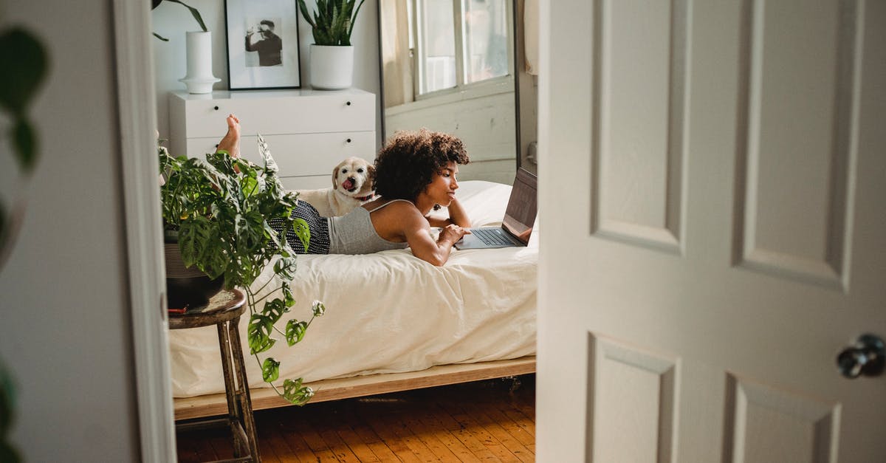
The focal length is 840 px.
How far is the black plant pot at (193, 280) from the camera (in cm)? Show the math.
Edge pixels: (175, 230), (175, 309)
Real size ~ 19.5 cm
Size in pixels = 309 - 230 = 79 px
Distance = focal length * real size / size in pixels = 840 * 19.5 / 79 = 207.3 cm
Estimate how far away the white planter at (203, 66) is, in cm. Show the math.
Edge pixels: (200, 30), (200, 94)
Real size ~ 34.4 cm
Size in pixels = 94 - 30 = 64 px
Distance = focal length * real size / size in pixels = 840 * 34.4 / 64 = 451.5 cm
